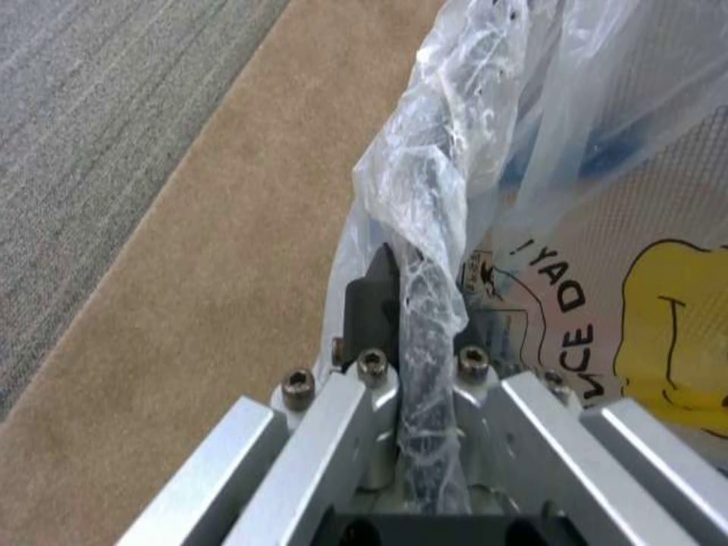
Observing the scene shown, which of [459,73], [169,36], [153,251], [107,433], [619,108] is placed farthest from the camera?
[169,36]

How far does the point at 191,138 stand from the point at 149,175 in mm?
78

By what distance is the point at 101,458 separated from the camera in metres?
0.396

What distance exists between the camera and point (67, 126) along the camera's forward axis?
0.532 metres

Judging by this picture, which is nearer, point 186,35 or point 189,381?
point 189,381

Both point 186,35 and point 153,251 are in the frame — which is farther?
point 186,35

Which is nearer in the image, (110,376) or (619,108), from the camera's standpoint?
(619,108)

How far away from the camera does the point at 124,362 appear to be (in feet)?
1.427

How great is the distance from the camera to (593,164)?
19.9 centimetres

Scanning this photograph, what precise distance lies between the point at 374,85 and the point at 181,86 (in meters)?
0.340

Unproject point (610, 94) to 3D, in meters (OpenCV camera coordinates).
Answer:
(0.118, -0.065, 0.177)

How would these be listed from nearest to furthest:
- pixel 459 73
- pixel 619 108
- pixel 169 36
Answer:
pixel 459 73, pixel 619 108, pixel 169 36

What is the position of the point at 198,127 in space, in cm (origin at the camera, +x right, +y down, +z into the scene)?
(-26.6, -17.4, 58.5)

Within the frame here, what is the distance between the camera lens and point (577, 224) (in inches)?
8.63

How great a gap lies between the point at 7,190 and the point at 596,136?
2.159 feet

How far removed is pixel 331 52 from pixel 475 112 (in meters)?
0.666

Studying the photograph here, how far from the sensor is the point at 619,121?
0.602ft

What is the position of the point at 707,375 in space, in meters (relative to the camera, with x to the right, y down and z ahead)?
(0.176, 0.040, 0.189)

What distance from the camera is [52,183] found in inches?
19.54

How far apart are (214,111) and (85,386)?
1.170 feet

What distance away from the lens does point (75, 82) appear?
1.844ft

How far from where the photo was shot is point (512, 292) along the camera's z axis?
10.32 inches

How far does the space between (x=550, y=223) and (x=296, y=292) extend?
365 mm
